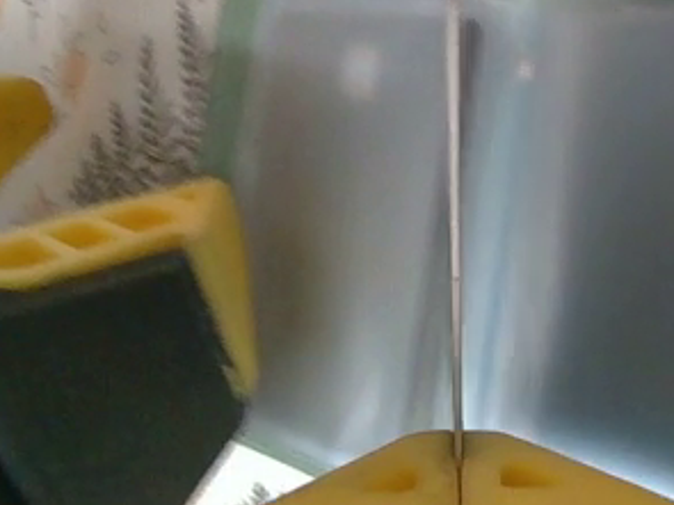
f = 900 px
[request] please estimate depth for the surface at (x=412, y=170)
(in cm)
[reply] 17.7 cm.
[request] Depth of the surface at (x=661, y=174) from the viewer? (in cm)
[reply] 14.0 cm.
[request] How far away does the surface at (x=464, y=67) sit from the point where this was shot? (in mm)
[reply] 167 mm.
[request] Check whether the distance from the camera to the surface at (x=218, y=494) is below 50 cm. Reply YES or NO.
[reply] YES.
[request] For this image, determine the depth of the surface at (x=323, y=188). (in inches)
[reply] 7.6 in.
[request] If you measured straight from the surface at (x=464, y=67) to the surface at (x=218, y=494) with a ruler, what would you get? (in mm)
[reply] 117 mm.
